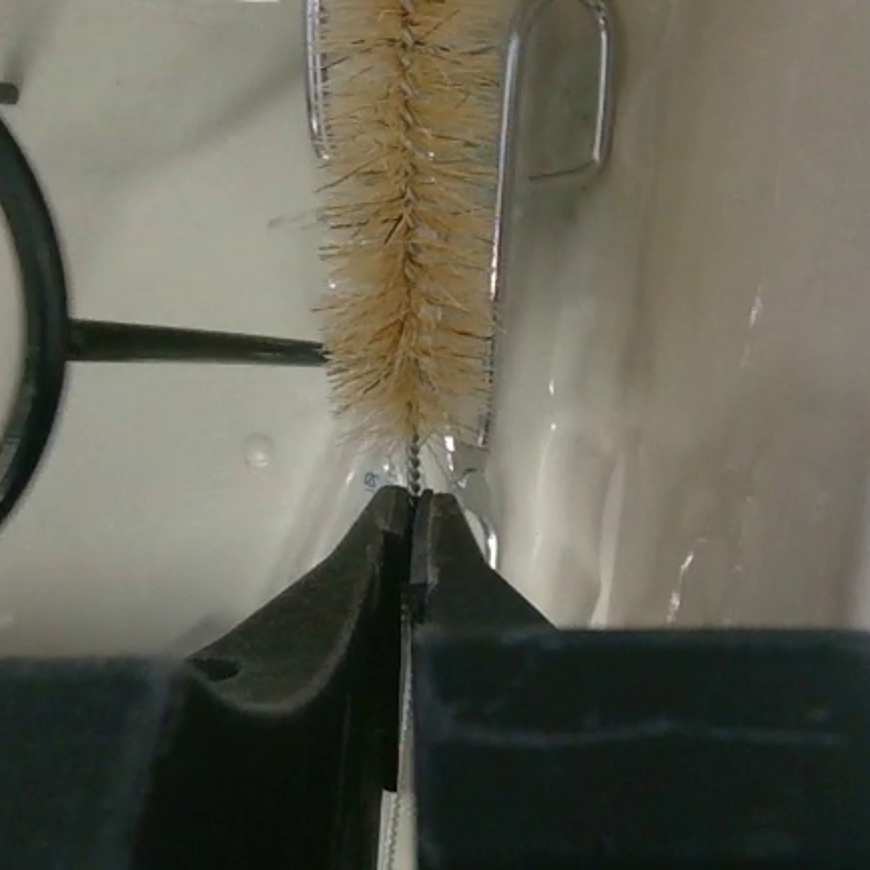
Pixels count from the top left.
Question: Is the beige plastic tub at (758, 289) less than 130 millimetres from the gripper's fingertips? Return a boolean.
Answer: true

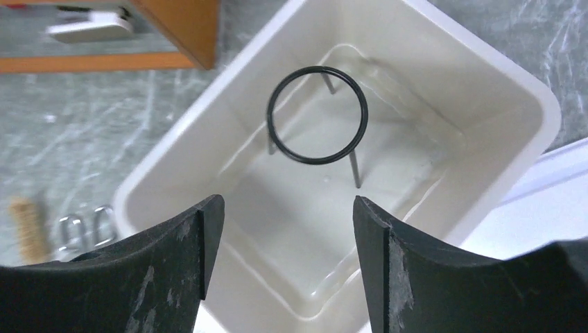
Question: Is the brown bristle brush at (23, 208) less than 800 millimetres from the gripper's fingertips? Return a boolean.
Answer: true

